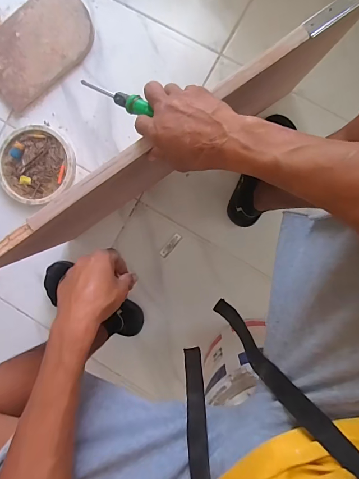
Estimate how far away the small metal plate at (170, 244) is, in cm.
78.0
